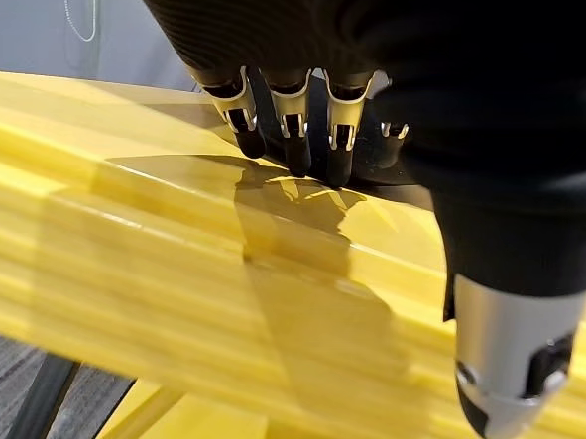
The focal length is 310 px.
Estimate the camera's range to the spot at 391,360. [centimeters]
7.8
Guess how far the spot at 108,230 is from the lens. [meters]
0.072
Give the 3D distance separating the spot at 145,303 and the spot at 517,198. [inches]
3.3
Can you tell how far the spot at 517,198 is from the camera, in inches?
1.8
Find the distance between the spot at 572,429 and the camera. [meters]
0.081
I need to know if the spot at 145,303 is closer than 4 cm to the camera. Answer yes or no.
No.
